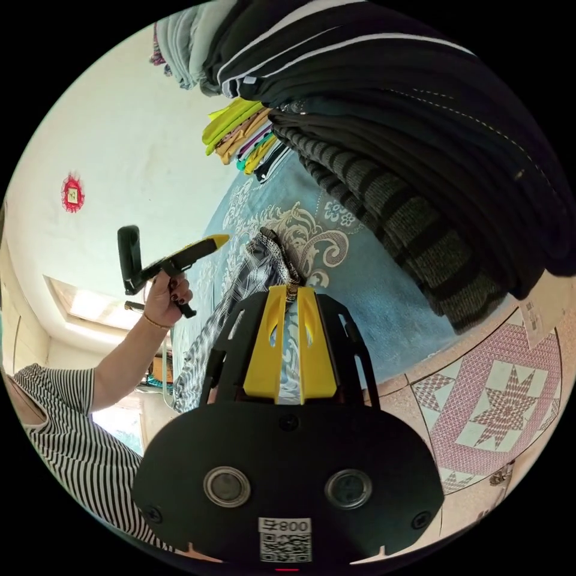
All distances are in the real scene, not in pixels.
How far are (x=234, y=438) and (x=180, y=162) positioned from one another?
1.118m

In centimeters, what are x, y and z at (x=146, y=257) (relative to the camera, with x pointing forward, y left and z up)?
(101.6, 111.8, 28.3)

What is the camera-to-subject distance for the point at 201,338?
1.917ft

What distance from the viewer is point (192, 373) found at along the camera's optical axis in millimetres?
666

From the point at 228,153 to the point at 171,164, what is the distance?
0.626 meters

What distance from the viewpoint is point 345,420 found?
0.145ft

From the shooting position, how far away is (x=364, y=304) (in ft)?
0.530

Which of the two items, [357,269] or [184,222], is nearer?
[357,269]

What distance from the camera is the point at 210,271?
682 millimetres

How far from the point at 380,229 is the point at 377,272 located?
45 mm

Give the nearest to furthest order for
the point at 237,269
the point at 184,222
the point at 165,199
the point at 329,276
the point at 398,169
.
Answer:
1. the point at 398,169
2. the point at 329,276
3. the point at 237,269
4. the point at 165,199
5. the point at 184,222

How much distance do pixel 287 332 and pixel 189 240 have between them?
1169 millimetres

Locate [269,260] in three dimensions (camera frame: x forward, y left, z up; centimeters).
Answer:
(27.8, 3.6, 5.5)

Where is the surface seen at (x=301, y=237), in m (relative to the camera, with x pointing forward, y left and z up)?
(0.265, -0.018, 0.091)

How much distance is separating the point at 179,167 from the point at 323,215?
0.967 metres

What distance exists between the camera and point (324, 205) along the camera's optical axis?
0.238m

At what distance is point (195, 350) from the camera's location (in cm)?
64.0

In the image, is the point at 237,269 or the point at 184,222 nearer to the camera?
the point at 237,269

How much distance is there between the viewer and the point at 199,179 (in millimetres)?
760

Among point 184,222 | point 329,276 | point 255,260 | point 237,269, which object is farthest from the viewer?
point 184,222

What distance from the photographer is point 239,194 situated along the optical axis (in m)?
0.643

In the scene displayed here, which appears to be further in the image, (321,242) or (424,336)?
(321,242)

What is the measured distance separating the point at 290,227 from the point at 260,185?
0.307 metres
